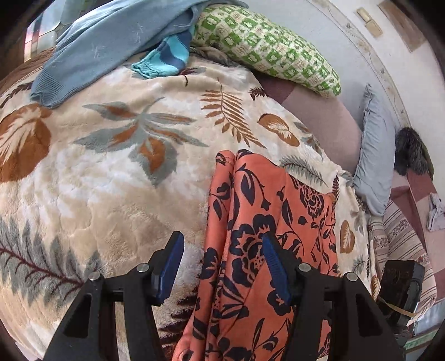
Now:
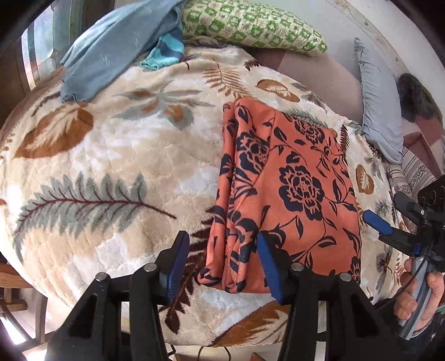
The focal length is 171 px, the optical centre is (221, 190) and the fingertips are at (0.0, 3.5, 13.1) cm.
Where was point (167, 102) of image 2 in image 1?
[149, 130]
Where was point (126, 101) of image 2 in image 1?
[97, 119]
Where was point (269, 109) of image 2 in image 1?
[280, 172]
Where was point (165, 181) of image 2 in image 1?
[128, 265]
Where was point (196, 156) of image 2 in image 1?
[171, 227]
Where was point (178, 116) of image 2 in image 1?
[157, 161]
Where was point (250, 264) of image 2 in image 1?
out of view
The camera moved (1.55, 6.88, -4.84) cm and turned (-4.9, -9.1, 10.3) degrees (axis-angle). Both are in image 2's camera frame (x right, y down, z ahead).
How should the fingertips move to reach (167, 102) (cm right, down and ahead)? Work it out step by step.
Same point in image 1: (149, 130)
Lens distortion: too large to triangulate
Estimated depth: about 24.0 cm
Right of the camera: about -8.8 cm
Down from the camera: about -14.5 cm
From the fingertips = (right, down, depth) - fingertips = (-8.8, -14.5, 24.0) - (0.0, 3.5, 13.1) = (-8.8, -18.0, 10.9) cm
Would closing now pinch that exact spot? no
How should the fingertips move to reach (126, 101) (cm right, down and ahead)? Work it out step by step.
Same point in image 1: (97, 119)
Lens distortion: too large to triangulate
Estimated depth: about 20.9 cm
Right of the camera: about -14.9 cm
Down from the camera: about -14.0 cm
From the fingertips = (right, down, depth) - fingertips = (-14.9, -14.0, 20.9) - (0.0, 3.5, 13.1) = (-14.9, -17.5, 7.8) cm
Would closing now pinch that exact spot? no
